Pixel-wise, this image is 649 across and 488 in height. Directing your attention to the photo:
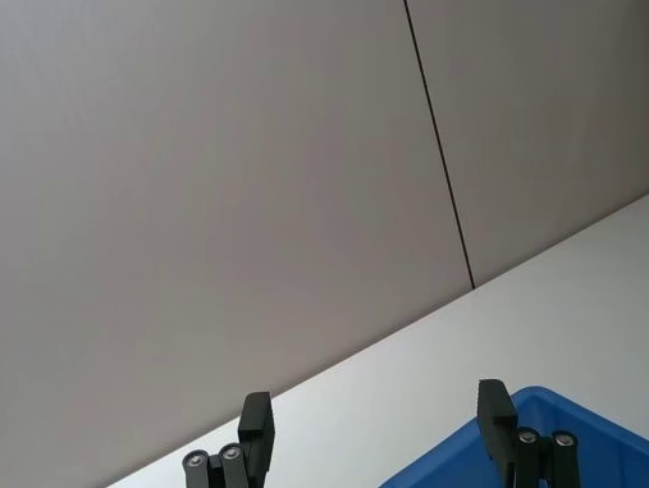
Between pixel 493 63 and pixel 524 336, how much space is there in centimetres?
32.3

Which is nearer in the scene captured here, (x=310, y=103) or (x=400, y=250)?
(x=310, y=103)

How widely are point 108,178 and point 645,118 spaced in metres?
0.71

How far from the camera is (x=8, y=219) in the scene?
426 mm

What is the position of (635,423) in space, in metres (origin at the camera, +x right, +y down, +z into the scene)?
(0.239, 0.138, 0.376)

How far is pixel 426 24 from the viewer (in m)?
0.55

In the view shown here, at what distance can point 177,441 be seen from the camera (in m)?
0.52

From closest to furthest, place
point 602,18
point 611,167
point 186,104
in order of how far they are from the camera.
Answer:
point 186,104
point 602,18
point 611,167

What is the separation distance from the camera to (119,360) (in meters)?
0.48

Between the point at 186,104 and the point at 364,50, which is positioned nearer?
the point at 186,104

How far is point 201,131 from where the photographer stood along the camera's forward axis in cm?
47.8

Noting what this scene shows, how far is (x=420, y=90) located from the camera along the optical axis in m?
0.57

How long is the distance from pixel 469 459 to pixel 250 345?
0.28 metres

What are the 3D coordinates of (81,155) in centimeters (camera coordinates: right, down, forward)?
(-20.9, -7.6, 44.1)

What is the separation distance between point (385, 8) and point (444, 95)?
4.68 inches

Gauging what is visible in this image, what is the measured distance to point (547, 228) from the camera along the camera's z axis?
68.0cm

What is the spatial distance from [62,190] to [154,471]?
276 mm

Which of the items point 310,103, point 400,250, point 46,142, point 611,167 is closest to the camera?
point 46,142

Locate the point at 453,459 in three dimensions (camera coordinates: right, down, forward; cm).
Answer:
(8.0, 13.2, 30.9)

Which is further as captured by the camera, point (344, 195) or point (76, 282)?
point (344, 195)

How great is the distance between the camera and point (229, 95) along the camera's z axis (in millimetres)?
484

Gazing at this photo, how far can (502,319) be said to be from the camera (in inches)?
22.11

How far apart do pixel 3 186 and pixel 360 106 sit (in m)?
0.34
